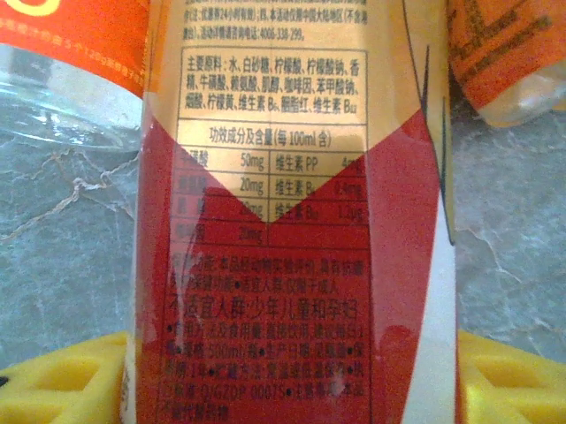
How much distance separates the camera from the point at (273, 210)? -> 6.1 centimeters
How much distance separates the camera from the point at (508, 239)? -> 11.2 centimeters
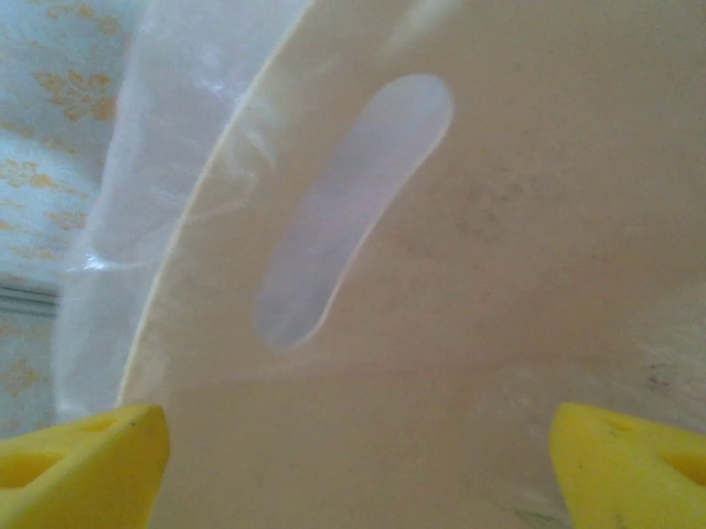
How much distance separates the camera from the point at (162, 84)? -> 26.4 centimeters
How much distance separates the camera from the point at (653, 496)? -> 6.4 centimeters
